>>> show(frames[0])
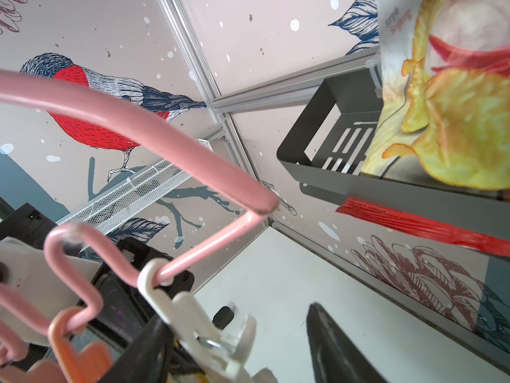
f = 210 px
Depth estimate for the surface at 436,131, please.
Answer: Approximately 5.2 inches
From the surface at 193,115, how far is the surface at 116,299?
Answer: Approximately 21.8 inches
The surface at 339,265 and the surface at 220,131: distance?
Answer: Approximately 18.5 inches
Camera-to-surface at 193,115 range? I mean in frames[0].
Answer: Approximately 23.7 inches
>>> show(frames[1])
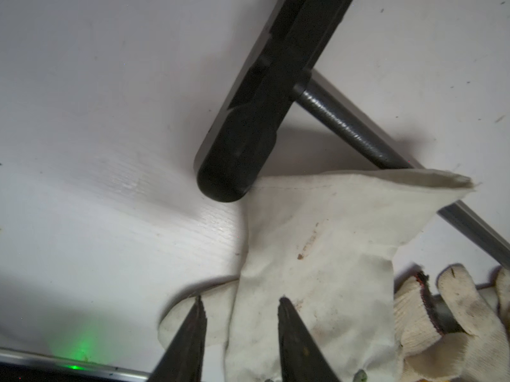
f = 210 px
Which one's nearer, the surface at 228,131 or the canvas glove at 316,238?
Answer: The surface at 228,131
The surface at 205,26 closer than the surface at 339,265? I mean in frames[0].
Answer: Yes
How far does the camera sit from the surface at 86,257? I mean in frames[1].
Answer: Approximately 4.8 inches
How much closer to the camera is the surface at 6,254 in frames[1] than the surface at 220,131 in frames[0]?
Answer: 20.6 inches
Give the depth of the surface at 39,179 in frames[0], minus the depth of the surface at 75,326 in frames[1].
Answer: 12.5 inches
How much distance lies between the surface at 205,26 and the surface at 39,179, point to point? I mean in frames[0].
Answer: Approximately 19.7 inches
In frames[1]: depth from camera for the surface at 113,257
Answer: Approximately 4.9 inches
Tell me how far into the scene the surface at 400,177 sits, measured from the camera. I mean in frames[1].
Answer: Approximately 4.9 inches
